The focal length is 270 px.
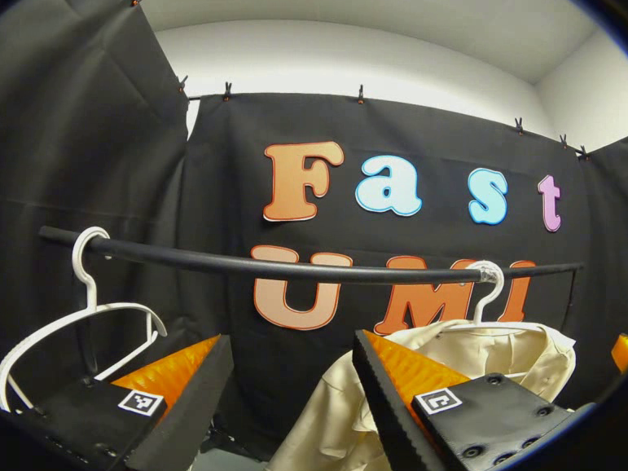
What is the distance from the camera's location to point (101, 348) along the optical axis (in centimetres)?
45.0

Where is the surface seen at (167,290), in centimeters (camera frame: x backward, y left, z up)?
(-80.7, 51.7, -23.3)

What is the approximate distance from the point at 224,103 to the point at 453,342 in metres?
1.293

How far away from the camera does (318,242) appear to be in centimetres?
91.2

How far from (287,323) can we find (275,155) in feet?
2.406

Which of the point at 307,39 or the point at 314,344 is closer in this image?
the point at 314,344

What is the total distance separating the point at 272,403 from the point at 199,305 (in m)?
0.576

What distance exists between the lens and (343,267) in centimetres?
25.7

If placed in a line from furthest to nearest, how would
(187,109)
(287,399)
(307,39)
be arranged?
(307,39)
(187,109)
(287,399)

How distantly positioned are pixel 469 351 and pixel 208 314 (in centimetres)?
90.9

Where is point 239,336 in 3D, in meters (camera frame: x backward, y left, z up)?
(-0.936, 0.289, -0.464)

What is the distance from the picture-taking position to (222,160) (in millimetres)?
998

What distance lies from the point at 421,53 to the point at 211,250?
2.308 meters

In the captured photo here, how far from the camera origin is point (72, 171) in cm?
36.4

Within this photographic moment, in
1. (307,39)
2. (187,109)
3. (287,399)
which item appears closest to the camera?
(287,399)

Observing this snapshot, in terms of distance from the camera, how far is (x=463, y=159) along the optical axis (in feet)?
2.999

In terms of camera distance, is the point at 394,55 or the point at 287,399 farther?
the point at 394,55

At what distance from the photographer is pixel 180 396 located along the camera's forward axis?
76 mm

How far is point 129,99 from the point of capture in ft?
1.652

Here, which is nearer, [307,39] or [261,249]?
[261,249]

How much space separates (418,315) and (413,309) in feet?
0.120

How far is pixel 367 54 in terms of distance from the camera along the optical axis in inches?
60.20

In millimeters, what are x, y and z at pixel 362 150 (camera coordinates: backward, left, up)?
(-958, -193, 375)
